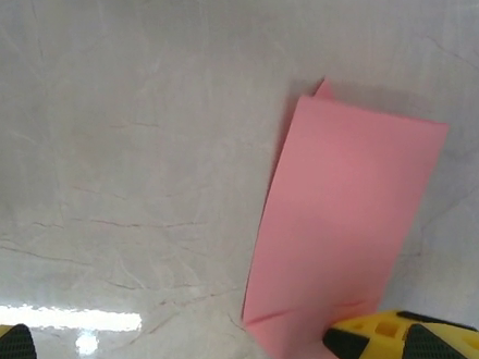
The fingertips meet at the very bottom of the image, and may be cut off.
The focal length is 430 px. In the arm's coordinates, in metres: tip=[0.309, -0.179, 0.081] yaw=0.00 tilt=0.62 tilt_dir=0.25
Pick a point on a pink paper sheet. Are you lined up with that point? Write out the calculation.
Pink paper sheet: at (354, 170)
Where the gripper would land, going straight down: (107, 243)
Error right in the image ≈ 0.121 m
Error up in the image ≈ 0.006 m
Image right, in the arm's axes = (cos(yaw), sin(yaw)) = (cos(0.00), sin(0.00)) = (1.000, 0.000)
Image up, in the arm's axes = (-sin(yaw), cos(yaw)) = (0.000, 1.000)
Move = error right × image right + error up × image up = 0.121 × (1.000, 0.000) + 0.006 × (0.000, 1.000) = (0.121, 0.006) m
Goal = tip + move = (0.309, -0.179) + (0.121, 0.006) = (0.430, -0.173) m
Distance to move = √(0.121² + 0.006²) = 0.121 m
Lined up (within 0.02 m)? 0.121 ≥ 0.02, so no
